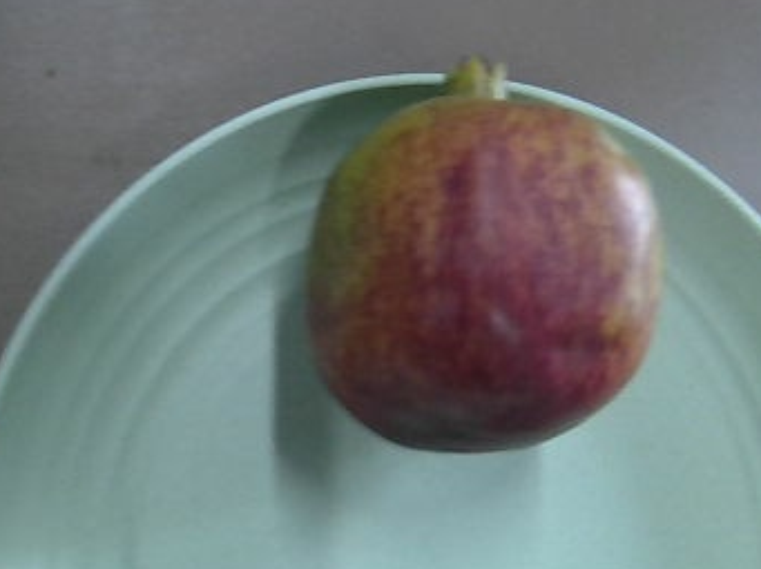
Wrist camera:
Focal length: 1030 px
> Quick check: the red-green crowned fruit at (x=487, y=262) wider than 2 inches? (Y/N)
Y
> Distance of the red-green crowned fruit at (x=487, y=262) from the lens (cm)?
19.5 centimeters
